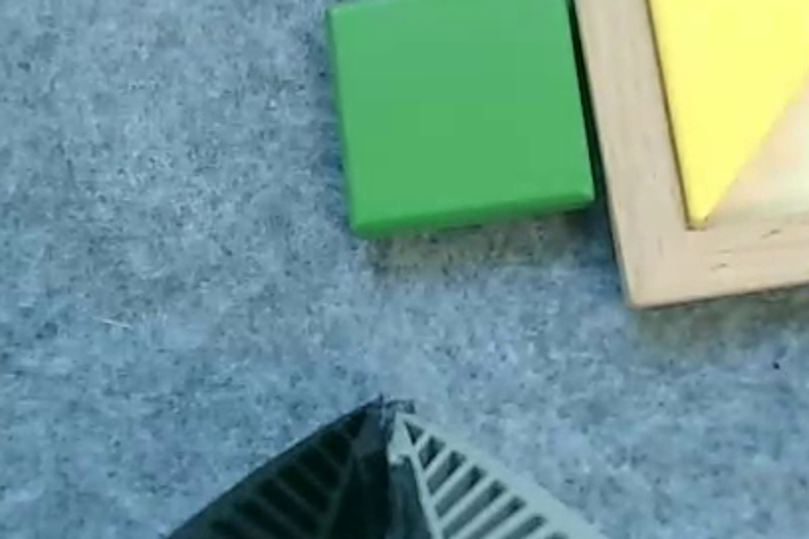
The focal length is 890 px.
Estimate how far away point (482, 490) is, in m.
0.101
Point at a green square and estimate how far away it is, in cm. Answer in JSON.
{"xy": [462, 96], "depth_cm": 12.3}
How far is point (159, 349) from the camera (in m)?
0.136
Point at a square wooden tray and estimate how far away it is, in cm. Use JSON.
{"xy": [631, 157], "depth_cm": 12.1}
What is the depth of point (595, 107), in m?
0.122
